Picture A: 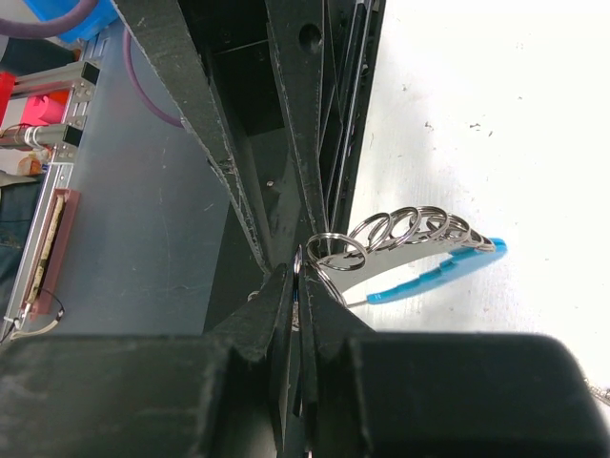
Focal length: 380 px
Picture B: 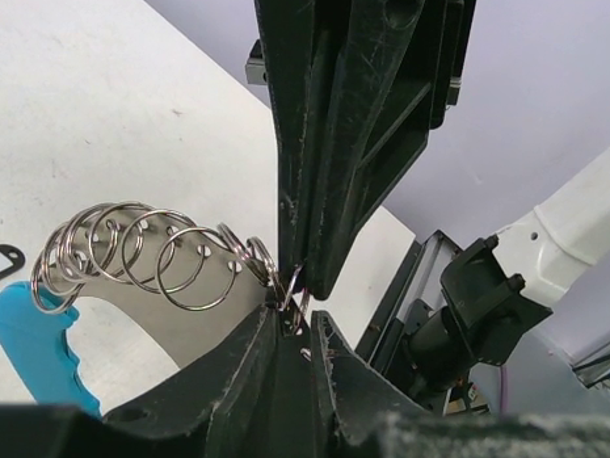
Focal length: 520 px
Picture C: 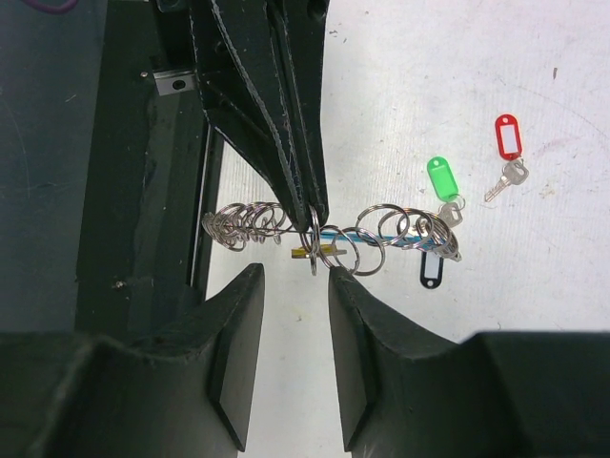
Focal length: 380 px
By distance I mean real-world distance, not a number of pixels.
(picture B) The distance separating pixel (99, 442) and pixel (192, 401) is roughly 4.4 cm.
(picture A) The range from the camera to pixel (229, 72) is 14.6 cm.
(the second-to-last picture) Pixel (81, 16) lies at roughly 63.0 cm from the camera.
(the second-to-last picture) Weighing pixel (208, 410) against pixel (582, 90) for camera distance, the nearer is pixel (208, 410).
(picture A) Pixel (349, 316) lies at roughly 9.2 cm from the camera.
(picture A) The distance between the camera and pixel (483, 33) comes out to 36.0 cm.
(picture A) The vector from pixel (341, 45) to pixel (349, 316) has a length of 40.1 cm.
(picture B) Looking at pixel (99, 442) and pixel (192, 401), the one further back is pixel (192, 401).
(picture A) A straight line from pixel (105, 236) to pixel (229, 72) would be 50.1 cm long.
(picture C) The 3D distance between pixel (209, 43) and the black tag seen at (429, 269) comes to 32.0 cm.
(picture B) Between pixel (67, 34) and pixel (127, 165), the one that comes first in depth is pixel (127, 165).
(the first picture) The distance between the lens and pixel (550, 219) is 30.0 cm.
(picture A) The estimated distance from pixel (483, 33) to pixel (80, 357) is 43.0 cm.
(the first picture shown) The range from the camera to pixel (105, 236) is 56.2 cm.
